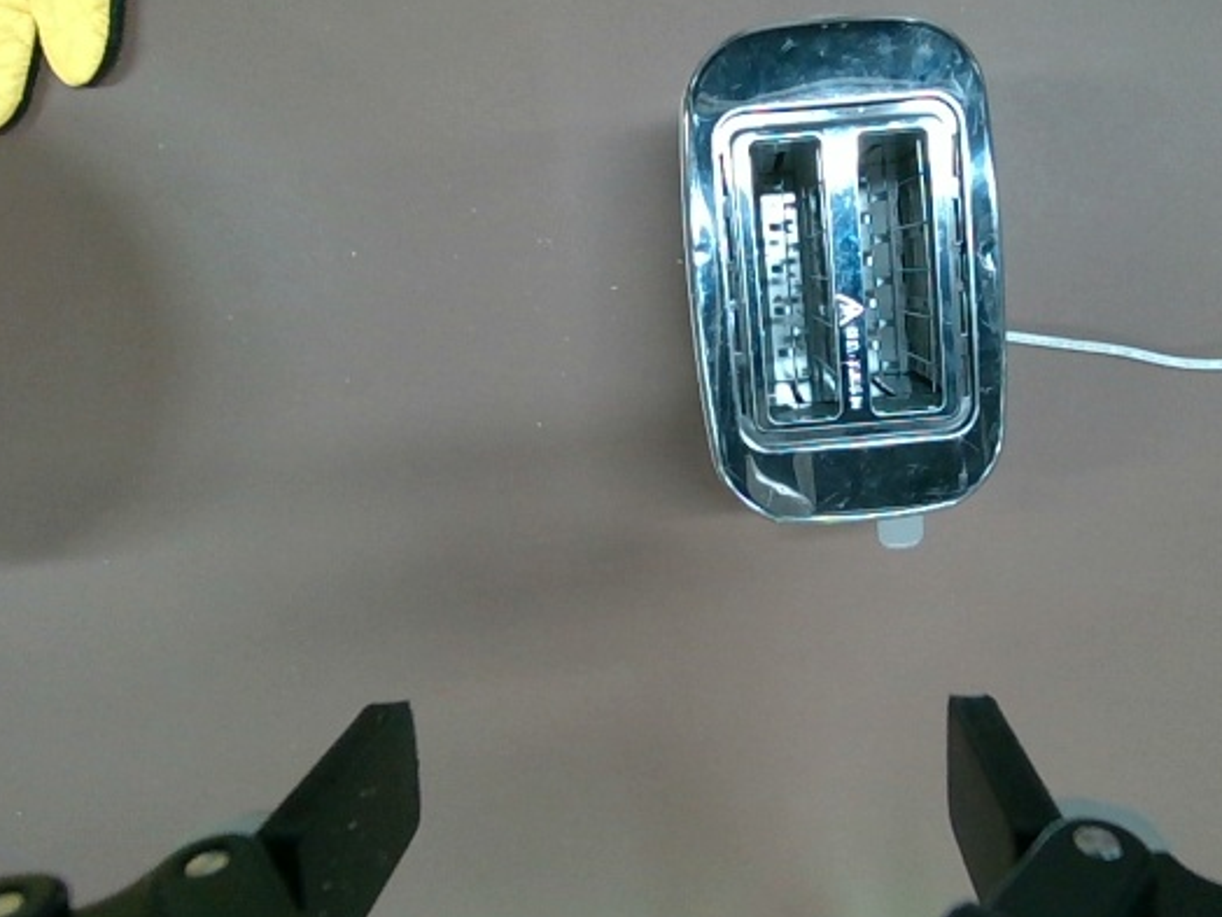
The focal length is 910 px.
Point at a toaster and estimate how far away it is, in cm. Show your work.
Location: (845, 278)
Edge pixels: (816, 22), (876, 517)
Apparent span = sqrt((876 - 816)**2 + (517 - 22)**2) = 499 px
Physical span ~ 24.6 cm
Distance from the camera = focal length * physical span / apparent span = 910 * 24.6 / 499 = 44.9 cm
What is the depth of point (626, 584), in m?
0.652
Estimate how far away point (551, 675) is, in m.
0.661
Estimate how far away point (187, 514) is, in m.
0.640
